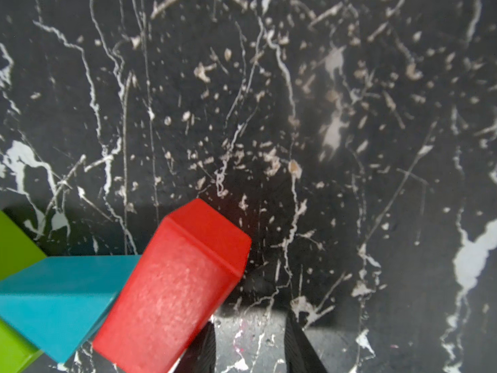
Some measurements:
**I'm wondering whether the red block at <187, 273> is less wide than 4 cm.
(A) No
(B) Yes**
(B)

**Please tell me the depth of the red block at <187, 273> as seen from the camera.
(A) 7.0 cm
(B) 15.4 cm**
(A)

